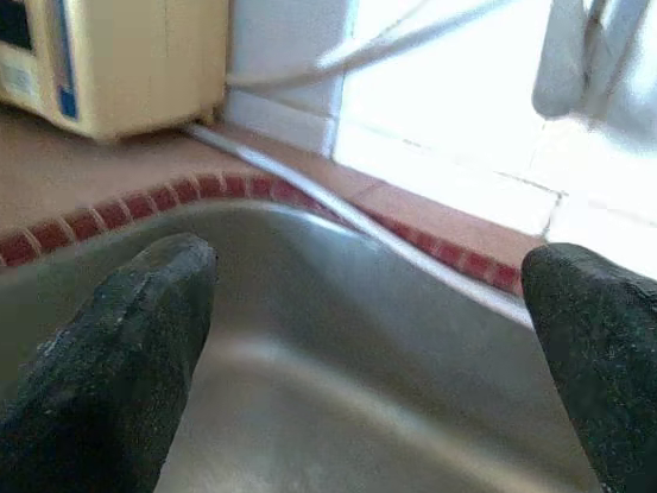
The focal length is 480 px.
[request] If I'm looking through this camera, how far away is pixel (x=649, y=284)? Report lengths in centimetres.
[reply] roughly 7.3 centimetres
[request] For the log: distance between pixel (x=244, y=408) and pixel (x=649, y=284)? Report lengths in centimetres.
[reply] roughly 34.7 centimetres
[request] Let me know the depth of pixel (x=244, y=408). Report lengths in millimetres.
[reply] roughly 376 millimetres
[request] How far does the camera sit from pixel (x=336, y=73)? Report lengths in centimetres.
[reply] roughly 39.3 centimetres
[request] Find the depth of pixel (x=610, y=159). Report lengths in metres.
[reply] roughly 0.318 metres
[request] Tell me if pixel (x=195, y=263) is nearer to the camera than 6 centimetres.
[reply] no
